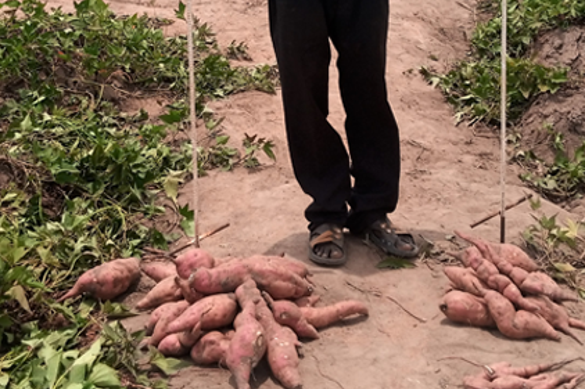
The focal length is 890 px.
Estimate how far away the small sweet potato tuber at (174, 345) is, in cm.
290.8
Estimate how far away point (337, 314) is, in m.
3.135
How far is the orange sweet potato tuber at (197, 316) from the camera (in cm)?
292.0
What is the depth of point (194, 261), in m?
3.139
